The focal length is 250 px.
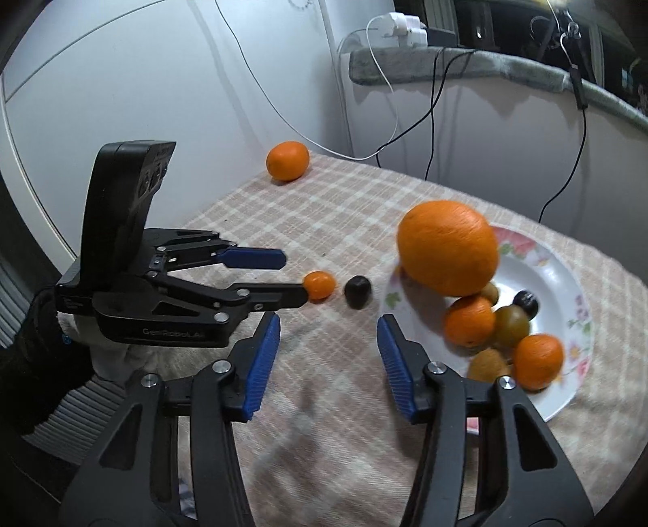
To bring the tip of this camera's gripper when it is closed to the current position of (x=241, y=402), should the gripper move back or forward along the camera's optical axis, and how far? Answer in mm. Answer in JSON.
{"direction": "back", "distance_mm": 65}

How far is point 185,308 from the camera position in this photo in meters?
0.113

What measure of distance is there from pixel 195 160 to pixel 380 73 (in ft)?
1.262

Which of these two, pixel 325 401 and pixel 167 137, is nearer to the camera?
pixel 325 401

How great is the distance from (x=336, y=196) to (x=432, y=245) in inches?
8.69

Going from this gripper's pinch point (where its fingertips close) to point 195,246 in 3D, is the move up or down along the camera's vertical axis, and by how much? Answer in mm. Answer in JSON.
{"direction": "up", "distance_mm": 44}

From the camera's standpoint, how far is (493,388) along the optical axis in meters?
0.065

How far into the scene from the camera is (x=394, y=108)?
17.24 inches

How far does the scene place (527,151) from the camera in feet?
0.953

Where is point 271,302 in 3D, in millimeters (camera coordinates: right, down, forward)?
(-35, 29, 153)

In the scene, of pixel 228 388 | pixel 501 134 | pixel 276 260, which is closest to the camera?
pixel 228 388

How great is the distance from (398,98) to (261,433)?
1.819 feet

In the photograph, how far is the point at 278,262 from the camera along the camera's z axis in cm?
21.4

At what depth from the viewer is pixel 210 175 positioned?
0.385 m

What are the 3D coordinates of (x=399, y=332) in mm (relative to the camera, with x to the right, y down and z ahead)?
(32, 33, 101)

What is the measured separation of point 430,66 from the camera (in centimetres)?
31.5

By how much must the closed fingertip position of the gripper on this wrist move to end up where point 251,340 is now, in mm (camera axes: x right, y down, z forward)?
(-32, -2, -34)

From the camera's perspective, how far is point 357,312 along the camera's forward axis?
20.5cm

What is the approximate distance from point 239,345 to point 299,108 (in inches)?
19.51

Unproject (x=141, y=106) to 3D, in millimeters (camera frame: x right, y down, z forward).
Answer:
(-275, -223, 243)

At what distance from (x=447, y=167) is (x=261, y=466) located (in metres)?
0.542

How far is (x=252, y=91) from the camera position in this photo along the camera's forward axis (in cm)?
36.4

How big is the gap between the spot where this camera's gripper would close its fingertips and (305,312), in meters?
0.087

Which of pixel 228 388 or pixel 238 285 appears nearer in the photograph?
pixel 228 388

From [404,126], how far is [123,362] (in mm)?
578

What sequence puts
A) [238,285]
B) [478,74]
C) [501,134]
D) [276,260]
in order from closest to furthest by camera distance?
[238,285]
[276,260]
[478,74]
[501,134]

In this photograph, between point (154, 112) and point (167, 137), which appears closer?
point (154, 112)
